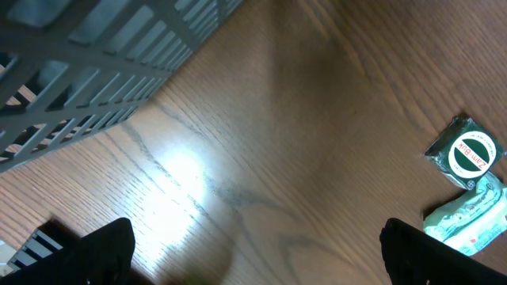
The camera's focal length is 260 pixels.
(1) Let's figure out how wide the round label at pixel (472,153) is. In cm, please.
Solution: About 5.5 centimeters
(2) In this picture, how far from the camera is the green packet at pixel (465,224) (cm)?
Solution: About 30.4 centimeters
